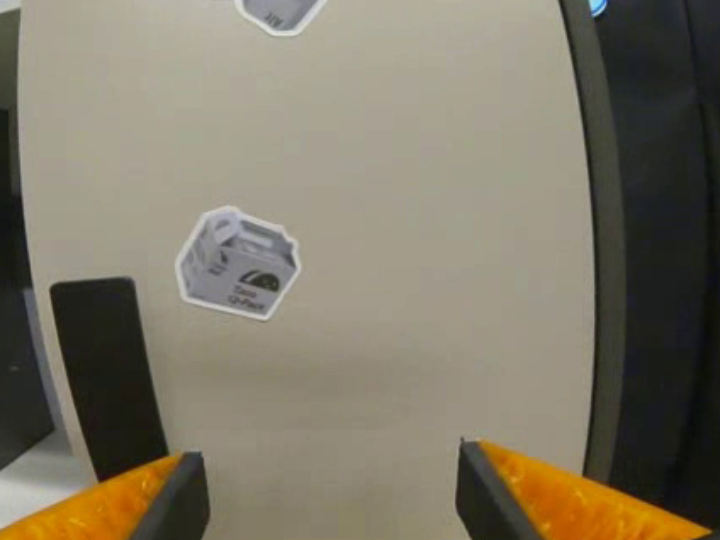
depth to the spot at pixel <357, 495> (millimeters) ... 261
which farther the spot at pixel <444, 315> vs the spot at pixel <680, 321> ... spot at pixel <680, 321>
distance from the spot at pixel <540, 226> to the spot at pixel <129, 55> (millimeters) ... 212
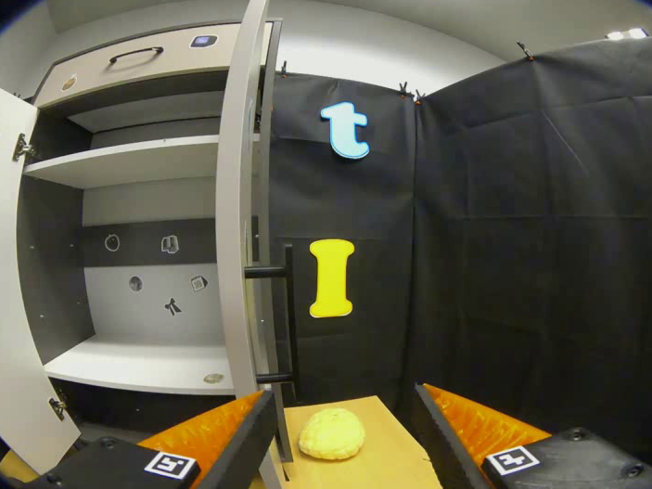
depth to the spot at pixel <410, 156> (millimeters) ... 1254
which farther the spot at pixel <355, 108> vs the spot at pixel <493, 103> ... spot at pixel <355, 108>
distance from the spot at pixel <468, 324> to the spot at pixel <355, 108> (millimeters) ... 1102
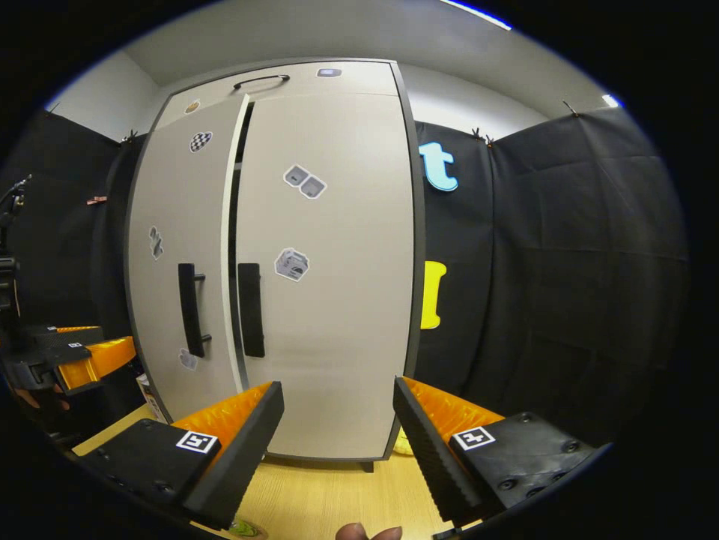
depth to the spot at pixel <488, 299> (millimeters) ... 1092
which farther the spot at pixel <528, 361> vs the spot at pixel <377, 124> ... spot at pixel <528, 361>
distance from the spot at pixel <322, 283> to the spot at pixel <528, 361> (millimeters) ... 991
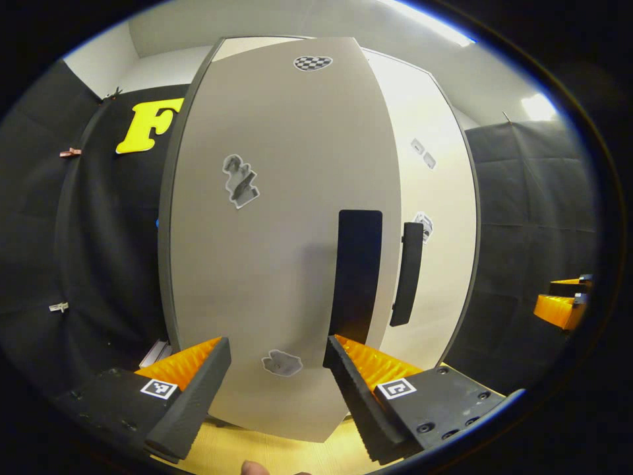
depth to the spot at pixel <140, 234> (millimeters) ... 556
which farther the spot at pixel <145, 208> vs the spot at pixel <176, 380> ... spot at pixel <145, 208>
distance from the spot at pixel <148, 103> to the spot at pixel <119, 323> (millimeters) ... 1119
